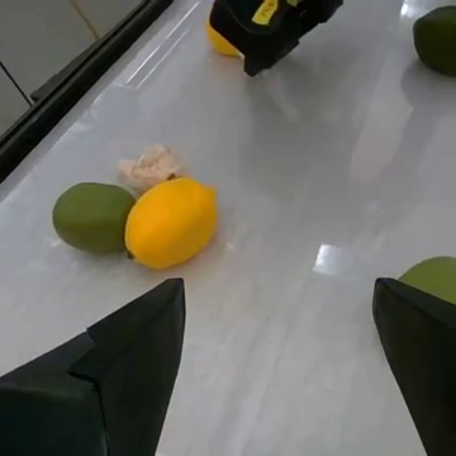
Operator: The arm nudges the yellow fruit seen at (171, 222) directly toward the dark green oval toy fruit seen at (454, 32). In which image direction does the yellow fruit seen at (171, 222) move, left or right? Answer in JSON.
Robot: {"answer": "right"}
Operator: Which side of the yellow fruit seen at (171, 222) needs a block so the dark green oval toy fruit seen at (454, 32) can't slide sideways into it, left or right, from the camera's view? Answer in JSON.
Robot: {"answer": "right"}
